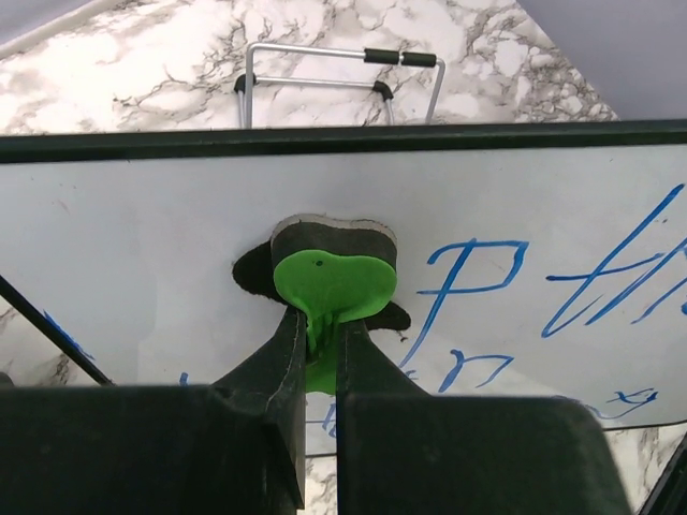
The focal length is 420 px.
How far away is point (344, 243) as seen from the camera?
12.0 centimetres

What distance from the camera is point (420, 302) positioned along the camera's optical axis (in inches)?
6.48

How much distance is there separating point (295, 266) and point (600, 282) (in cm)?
12.3

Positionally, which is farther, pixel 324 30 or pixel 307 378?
pixel 324 30

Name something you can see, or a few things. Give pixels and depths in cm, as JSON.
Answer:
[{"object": "eraser", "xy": [327, 281], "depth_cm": 12.2}]

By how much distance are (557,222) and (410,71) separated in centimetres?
37.6

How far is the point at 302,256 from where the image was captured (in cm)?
11.9

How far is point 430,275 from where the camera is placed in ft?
0.50

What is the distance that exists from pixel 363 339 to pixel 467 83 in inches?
17.40

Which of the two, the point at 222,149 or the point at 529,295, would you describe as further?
the point at 529,295

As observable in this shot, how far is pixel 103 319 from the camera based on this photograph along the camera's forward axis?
0.17m

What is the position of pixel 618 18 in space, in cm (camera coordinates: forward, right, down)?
(48.6, 31.9, -28.5)

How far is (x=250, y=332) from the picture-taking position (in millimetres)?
178

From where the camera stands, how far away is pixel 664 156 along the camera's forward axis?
11.5 centimetres

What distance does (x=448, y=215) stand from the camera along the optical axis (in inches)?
5.00

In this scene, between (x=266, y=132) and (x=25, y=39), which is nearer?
(x=266, y=132)

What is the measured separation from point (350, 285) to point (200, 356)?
4.15 inches

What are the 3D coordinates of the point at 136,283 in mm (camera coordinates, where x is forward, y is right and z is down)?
(149, -75, 8)
